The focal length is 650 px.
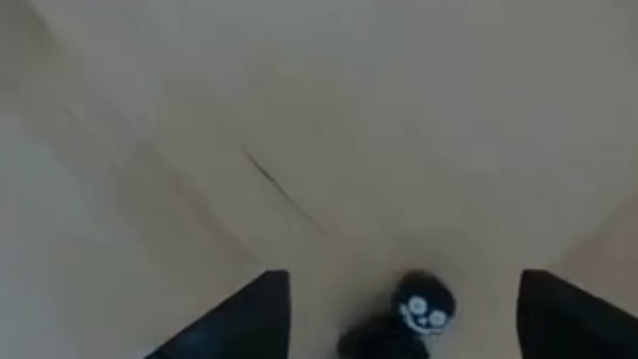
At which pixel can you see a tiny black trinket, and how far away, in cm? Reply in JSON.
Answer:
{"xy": [387, 348], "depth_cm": 13.5}

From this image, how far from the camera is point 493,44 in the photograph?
0.136 meters

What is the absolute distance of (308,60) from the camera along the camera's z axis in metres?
0.136

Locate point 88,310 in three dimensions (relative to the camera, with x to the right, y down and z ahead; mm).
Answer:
(-49, 28, 142)

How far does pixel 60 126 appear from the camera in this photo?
0.137 meters

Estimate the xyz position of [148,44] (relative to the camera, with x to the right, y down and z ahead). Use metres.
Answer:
(-0.035, -0.028, 0.136)

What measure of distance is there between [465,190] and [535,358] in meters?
0.050

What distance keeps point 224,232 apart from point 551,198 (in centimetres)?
7.1

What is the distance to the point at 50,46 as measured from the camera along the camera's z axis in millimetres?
136

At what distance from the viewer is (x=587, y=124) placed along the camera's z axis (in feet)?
0.453

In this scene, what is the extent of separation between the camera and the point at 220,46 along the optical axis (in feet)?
0.445

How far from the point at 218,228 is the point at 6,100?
5.1 cm

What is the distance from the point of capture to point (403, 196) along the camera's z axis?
0.139 meters

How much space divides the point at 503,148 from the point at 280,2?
56 mm

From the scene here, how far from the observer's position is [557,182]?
5.48 inches
